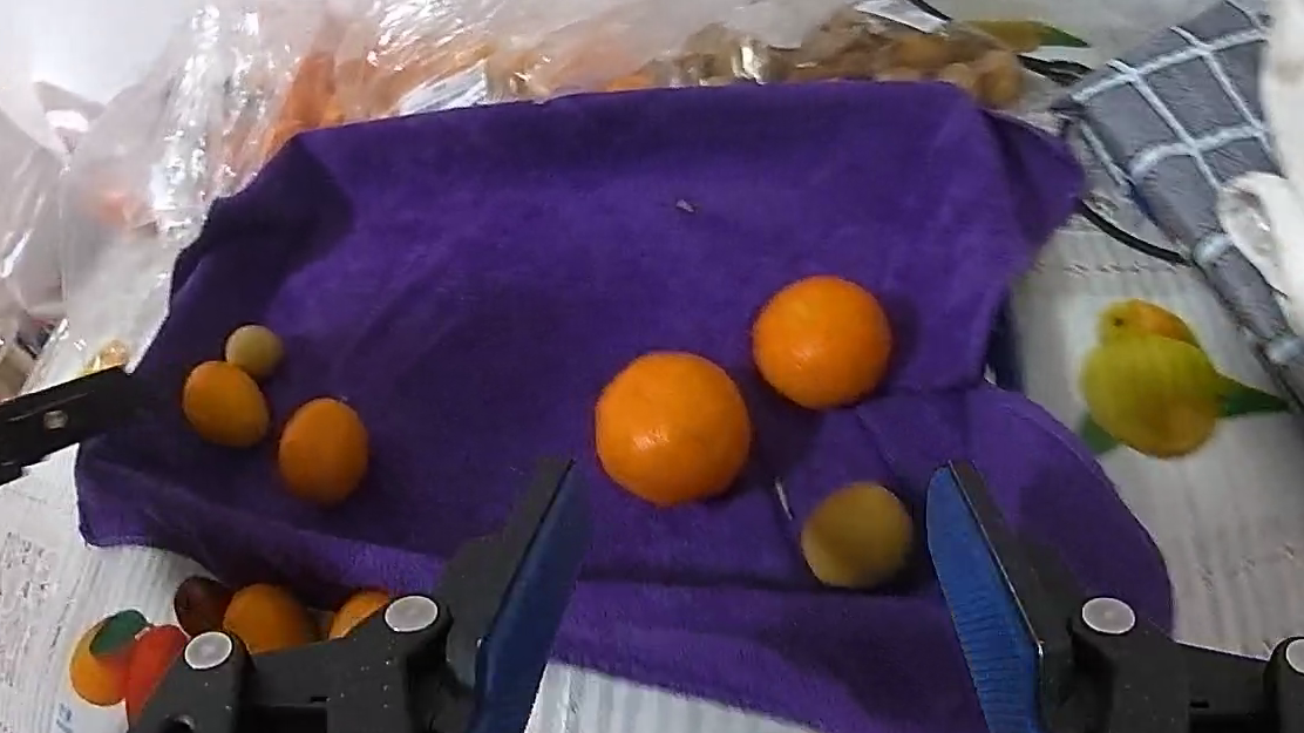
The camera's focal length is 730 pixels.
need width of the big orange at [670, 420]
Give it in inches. Somewhere near 1.6 inches.
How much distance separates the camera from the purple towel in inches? Looks like 10.9 inches.
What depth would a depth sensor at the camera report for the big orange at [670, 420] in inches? Looks like 7.1 inches.
